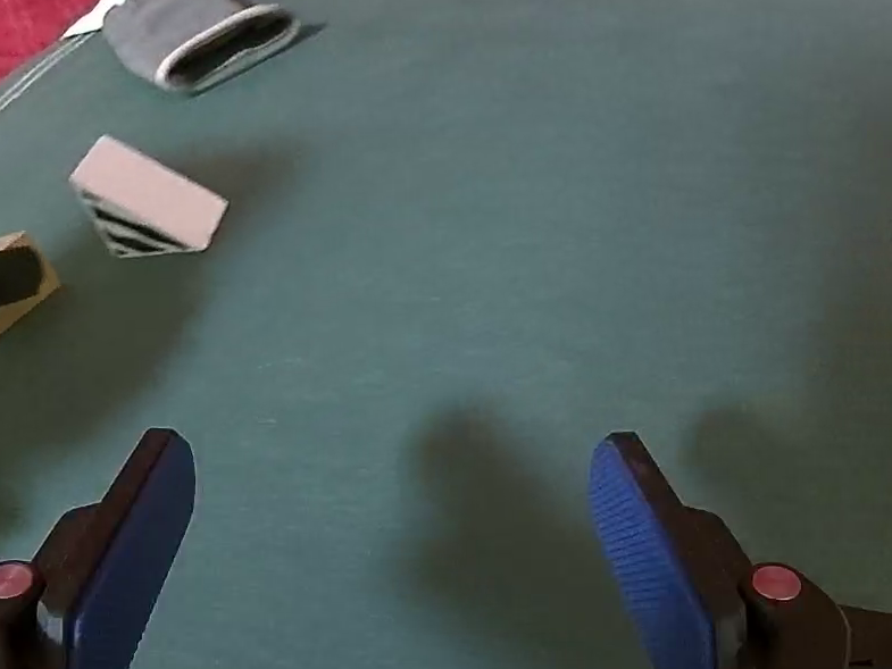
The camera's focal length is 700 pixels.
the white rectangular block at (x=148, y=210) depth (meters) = 0.254
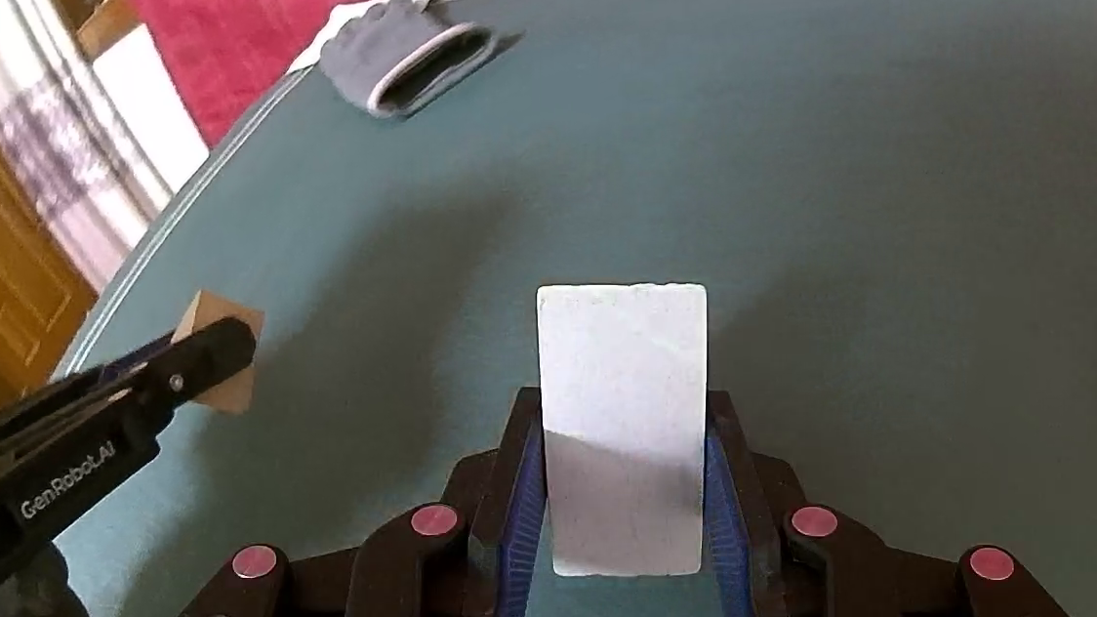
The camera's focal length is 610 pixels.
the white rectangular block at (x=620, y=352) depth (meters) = 0.104
